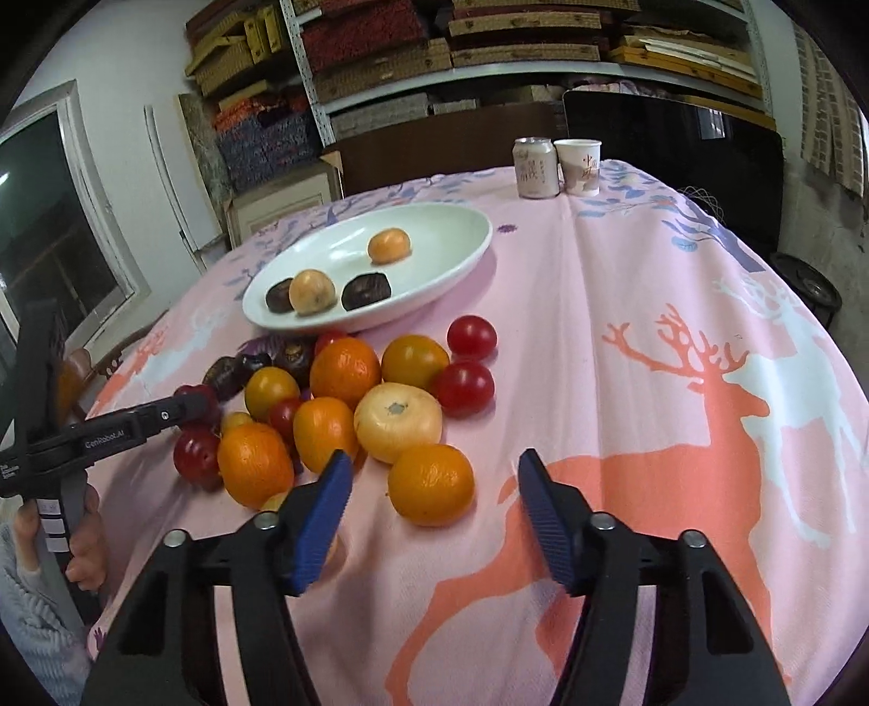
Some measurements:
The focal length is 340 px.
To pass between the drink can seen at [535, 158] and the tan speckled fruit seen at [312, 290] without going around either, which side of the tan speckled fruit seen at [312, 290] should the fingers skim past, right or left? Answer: Right.
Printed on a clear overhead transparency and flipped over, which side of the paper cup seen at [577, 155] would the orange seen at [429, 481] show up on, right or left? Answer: Right.
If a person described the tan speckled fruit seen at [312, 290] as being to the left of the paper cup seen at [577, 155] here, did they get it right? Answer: Yes.
